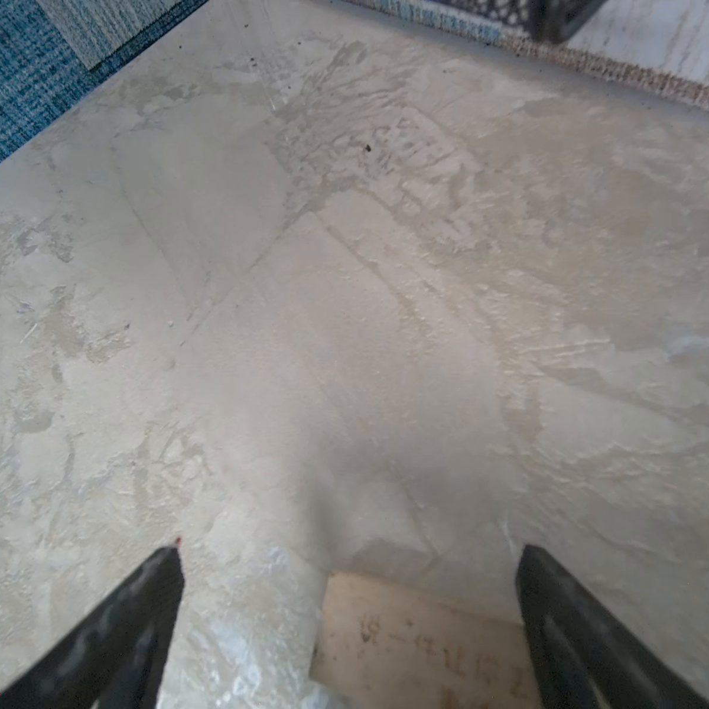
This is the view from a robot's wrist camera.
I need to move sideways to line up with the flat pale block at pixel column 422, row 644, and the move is 2 centimetres to the right.
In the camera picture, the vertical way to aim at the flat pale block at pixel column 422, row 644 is down.
